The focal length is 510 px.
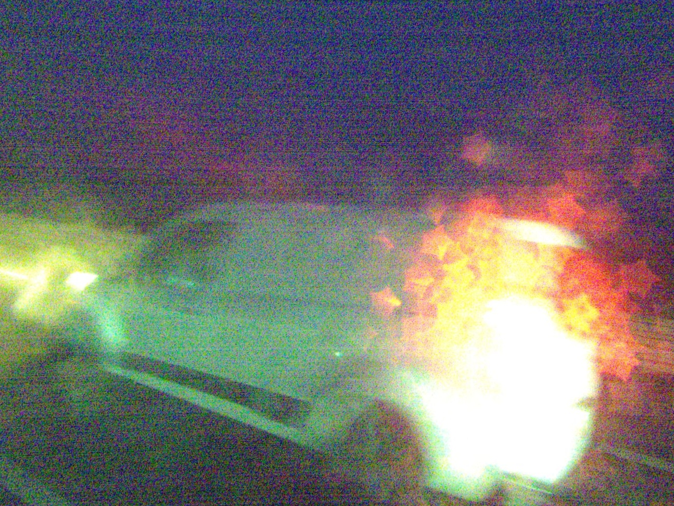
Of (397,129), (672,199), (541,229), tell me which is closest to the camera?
(672,199)

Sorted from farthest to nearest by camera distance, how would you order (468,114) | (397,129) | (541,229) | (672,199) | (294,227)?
(294,227) → (397,129) → (468,114) → (541,229) → (672,199)

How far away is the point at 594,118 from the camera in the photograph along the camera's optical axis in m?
2.29

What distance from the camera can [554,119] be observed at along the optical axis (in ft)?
7.97

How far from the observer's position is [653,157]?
7.72 feet

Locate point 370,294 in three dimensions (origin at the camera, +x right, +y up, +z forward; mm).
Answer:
(199, -231, 3005)

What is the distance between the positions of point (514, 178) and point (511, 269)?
1.50 feet

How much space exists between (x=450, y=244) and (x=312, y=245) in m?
0.88

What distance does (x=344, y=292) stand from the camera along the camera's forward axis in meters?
3.12

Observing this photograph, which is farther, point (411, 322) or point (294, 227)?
point (294, 227)

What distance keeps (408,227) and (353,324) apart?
0.64 m

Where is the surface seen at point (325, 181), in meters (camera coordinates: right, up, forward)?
(-0.07, 0.46, 3.44)

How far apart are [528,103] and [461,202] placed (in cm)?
62

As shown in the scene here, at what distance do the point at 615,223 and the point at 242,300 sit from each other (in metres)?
2.38

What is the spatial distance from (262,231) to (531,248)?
1.88m

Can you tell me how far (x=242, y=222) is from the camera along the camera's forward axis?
147 inches

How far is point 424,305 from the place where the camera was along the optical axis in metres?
2.80

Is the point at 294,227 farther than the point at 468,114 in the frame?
Yes

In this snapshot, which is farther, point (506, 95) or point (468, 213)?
point (468, 213)

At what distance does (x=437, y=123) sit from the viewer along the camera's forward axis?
9.08ft

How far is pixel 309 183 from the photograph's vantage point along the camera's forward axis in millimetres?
3376

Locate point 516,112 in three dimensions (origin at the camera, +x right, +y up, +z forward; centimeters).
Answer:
(93, 70, 260)

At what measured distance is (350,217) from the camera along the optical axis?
325cm
